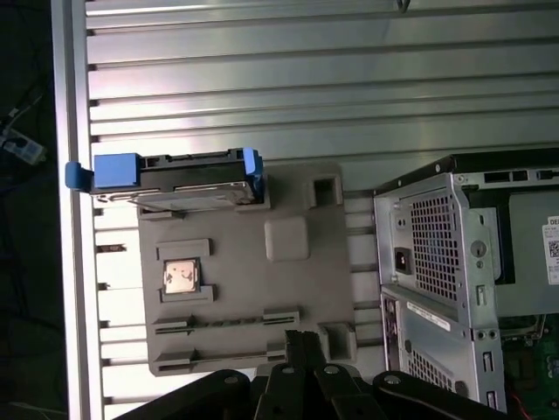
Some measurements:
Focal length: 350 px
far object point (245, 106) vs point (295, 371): point (245, 106)
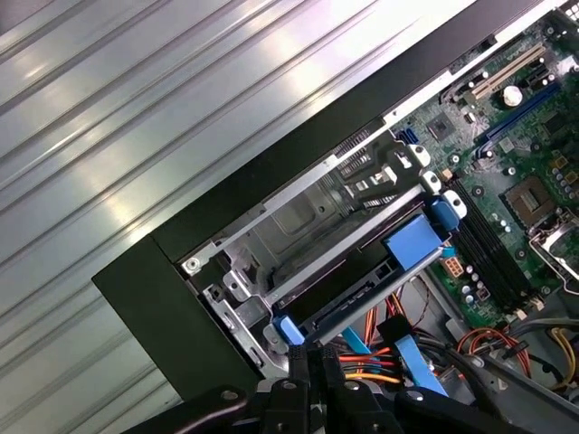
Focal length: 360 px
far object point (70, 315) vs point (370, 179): point (70, 315)
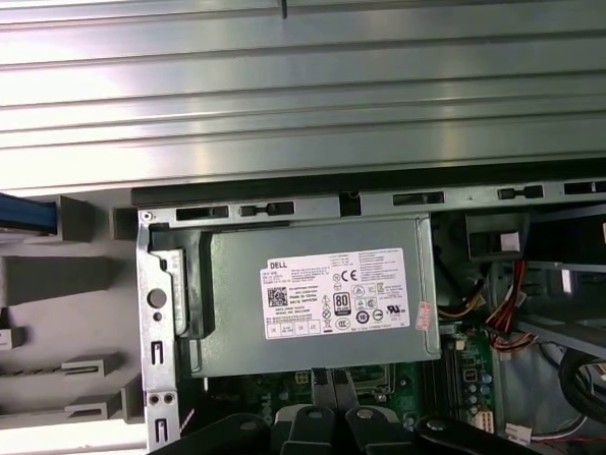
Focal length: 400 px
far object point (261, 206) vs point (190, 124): point (190, 124)
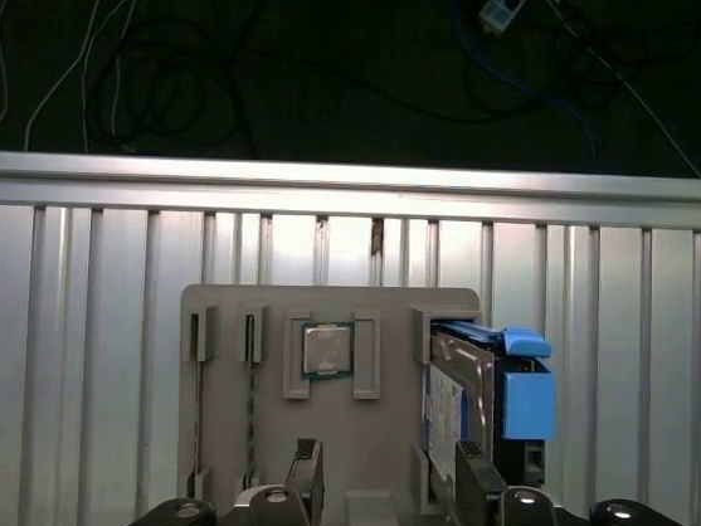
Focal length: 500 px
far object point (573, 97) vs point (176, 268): point (573, 97)
